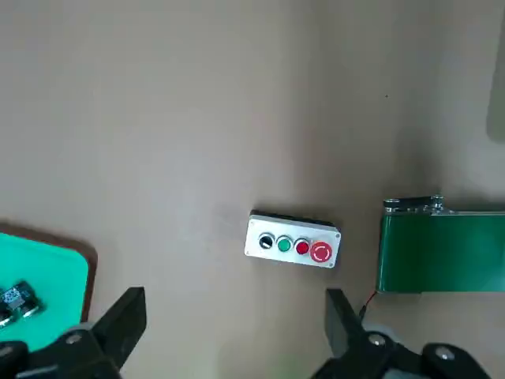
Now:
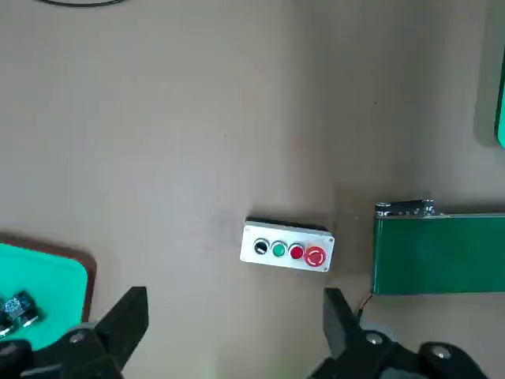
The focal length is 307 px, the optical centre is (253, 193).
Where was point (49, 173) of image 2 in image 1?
[50, 162]
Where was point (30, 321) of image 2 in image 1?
[30, 312]
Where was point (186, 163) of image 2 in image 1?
[190, 154]
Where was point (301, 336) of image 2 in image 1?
[304, 332]
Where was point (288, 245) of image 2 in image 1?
[294, 240]
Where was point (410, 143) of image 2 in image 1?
[421, 137]
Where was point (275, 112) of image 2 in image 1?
[283, 103]
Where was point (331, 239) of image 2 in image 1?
[338, 235]
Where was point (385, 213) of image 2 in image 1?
[393, 209]
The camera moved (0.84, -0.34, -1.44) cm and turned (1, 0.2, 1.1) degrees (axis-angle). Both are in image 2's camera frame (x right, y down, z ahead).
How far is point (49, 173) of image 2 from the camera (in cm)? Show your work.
Same point in image 1: (50, 162)
Lens distortion: small
Without the rotation = (50, 162) rotated by (-1, -0.2, -1.1) degrees = (48, 171)
Shift in y = 171 − 173 = -2 px, too small to triangulate
Estimated depth ≈ 61.8 cm
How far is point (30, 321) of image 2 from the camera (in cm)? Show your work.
Same point in image 1: (30, 312)
Lens distortion: small
Without the rotation = (30, 312) rotated by (-1, -0.2, -1.1) degrees = (29, 323)
Shift in y = 323 − 321 = 2 px, too small to triangulate
Estimated depth ≈ 64.3 cm
